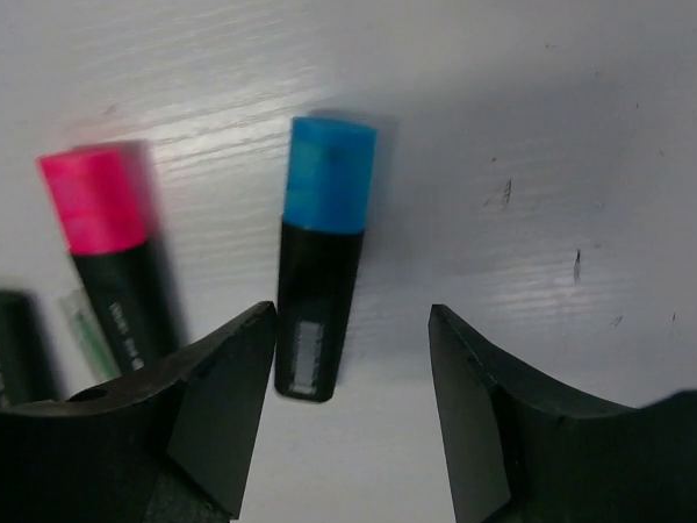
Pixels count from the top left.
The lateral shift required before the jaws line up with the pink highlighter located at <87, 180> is 8.2 cm left.
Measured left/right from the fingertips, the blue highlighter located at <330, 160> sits 0.5 cm left.
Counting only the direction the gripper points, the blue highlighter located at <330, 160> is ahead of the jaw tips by 2.7 cm.
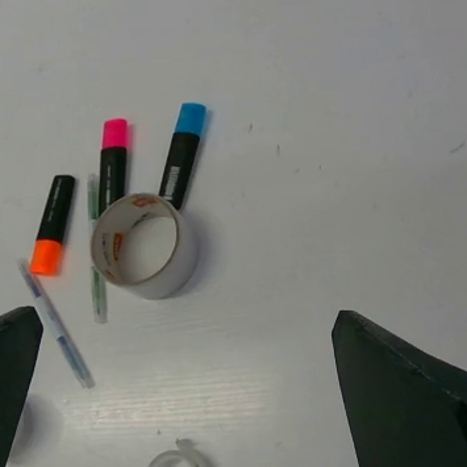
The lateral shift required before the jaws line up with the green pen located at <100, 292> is 9.1 cm left.
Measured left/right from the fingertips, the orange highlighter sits 14.5 cm left.
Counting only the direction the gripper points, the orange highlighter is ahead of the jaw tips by 23.6 cm.
